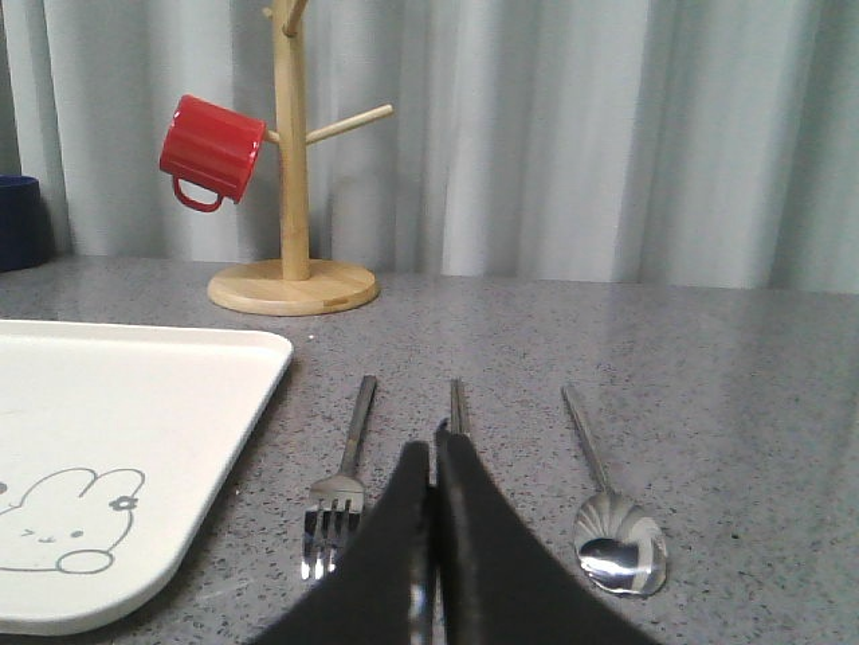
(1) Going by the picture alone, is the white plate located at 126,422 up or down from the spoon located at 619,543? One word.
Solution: Up
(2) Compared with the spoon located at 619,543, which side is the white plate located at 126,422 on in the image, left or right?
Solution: Left
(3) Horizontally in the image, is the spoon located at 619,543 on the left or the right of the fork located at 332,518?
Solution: Right
